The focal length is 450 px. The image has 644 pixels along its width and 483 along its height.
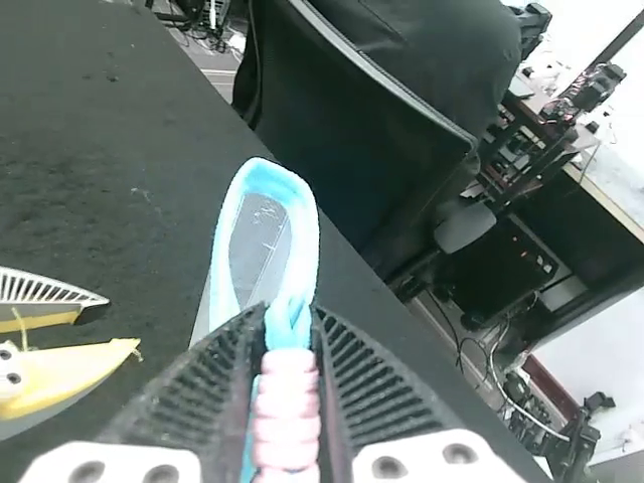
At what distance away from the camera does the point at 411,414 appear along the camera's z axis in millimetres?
90

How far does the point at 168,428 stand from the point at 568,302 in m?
1.901

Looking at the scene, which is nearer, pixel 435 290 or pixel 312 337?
pixel 312 337

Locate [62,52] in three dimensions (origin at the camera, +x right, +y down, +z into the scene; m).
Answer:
(-0.290, -0.203, 0.487)

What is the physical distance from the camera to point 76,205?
1.239 ft

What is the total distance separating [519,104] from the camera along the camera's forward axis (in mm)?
1047

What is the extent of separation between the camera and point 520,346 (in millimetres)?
1790

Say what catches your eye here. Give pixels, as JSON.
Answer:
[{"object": "pouch", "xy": [268, 236]}, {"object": "pink braided cord", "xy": [289, 403]}]

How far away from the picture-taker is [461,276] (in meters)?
1.720

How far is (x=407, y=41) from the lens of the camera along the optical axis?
1.992ft

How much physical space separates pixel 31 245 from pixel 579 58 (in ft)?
5.206

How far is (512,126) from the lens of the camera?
108.5 cm

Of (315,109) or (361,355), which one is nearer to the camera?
(361,355)

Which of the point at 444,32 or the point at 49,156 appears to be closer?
the point at 49,156

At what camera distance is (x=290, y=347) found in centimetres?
12.3

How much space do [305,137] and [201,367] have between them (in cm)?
67.9

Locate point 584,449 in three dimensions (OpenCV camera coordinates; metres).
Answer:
(0.752, 0.620, 1.357)

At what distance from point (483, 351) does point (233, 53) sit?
5.443 feet
